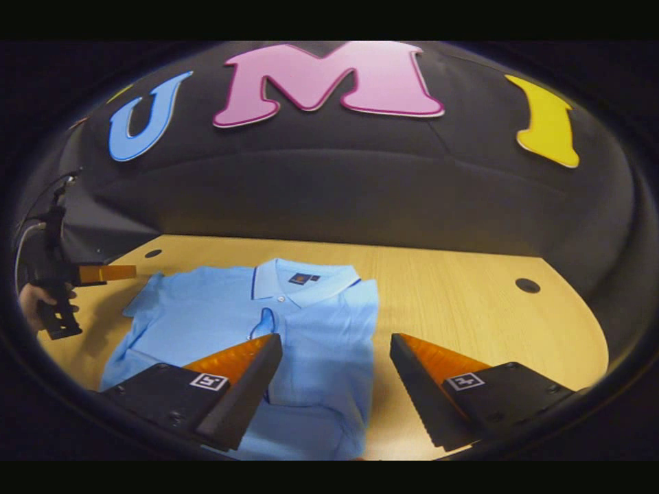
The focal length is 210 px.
Query: Answer this for the image: the spot at pixel column 458, row 198 closer to the camera than the light blue polo shirt at column 307, row 322? (yes/no)
Result: No.
Query: Length of the straight line joining the wooden table at column 478, row 309 and the light blue polo shirt at column 307, row 322 in inches?
Result: 10.4 inches.
Query: camera to the wooden table at column 478, row 309 distance pls
I need it in inches.
Result: 9.7 inches.
Query: Quick one: depth of the spot at pixel column 351, row 139 in inches?
Result: 11.4 inches.
Query: Taking depth into account, what's the distance between the spot at pixel column 407, row 136 and the spot at pixel column 493, row 346 in inches?
Result: 14.7 inches.
Query: Which one is deeper in the image, the spot at pixel column 493, row 346 or the spot at pixel column 375, row 220?
Result: The spot at pixel column 375, row 220.
